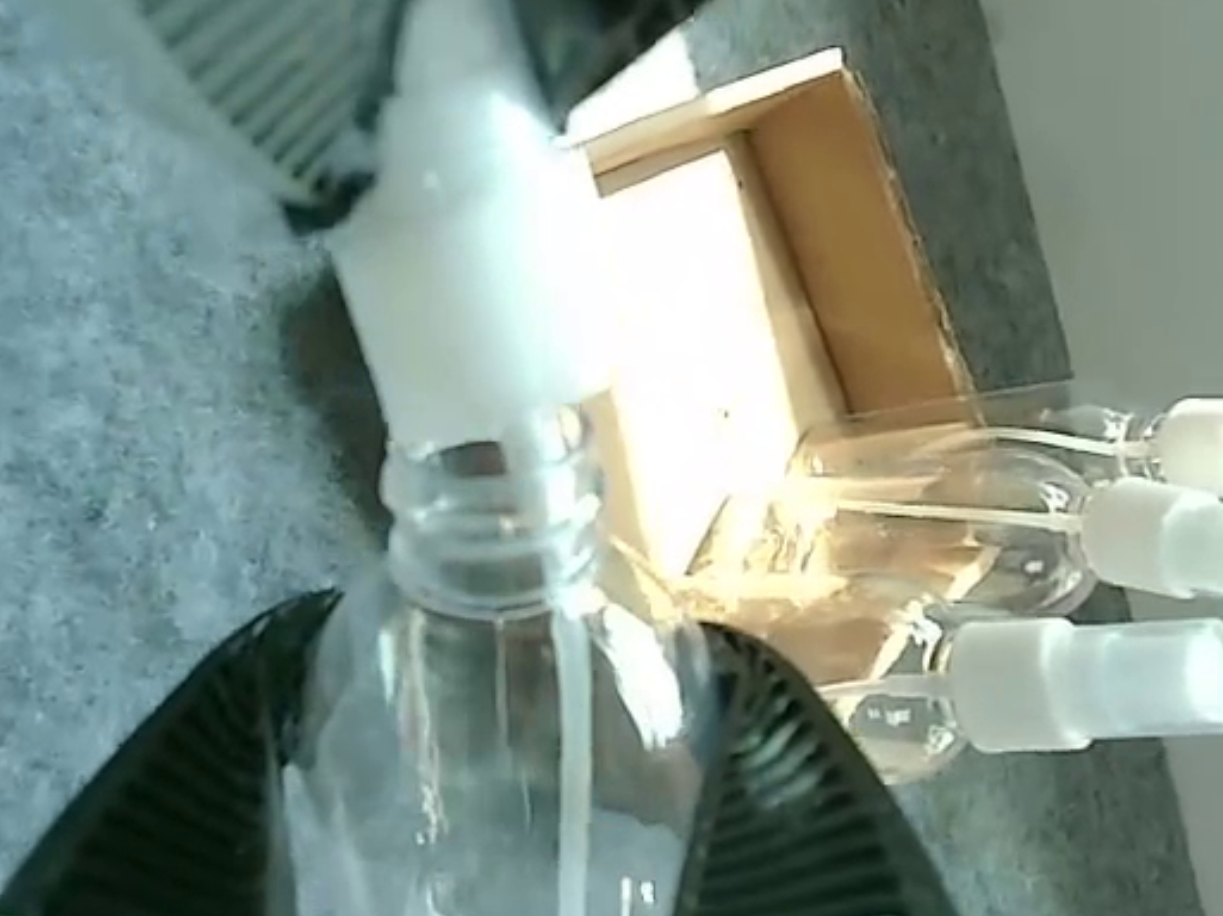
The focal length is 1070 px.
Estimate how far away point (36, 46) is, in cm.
19.9
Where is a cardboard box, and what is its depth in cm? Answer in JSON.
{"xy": [814, 282], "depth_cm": 33.8}
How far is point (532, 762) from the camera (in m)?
0.11
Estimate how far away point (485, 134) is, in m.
0.09
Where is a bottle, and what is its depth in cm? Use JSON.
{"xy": [511, 712], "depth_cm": 10.5}
